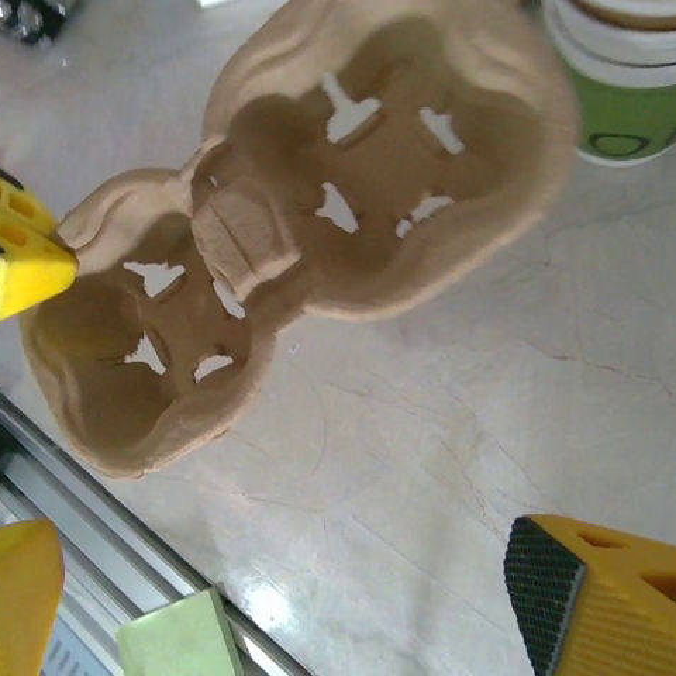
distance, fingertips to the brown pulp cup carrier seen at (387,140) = 162 millimeters
